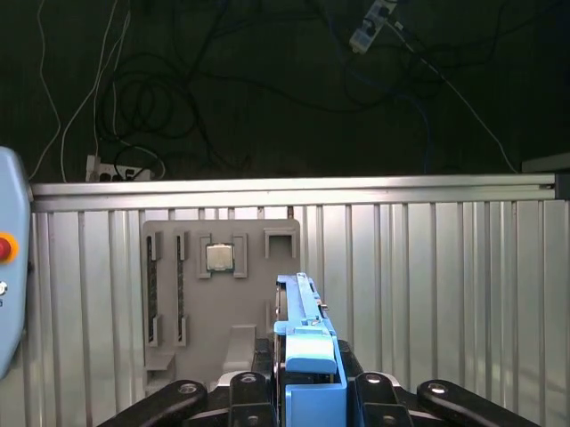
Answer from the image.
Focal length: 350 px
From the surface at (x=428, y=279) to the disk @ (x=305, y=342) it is 40.7 cm.
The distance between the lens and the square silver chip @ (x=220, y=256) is 45.4 cm.
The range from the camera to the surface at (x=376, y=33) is 130.1 cm.
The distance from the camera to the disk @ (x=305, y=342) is 13.2 cm.
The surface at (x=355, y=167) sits 131.9 cm from the camera.
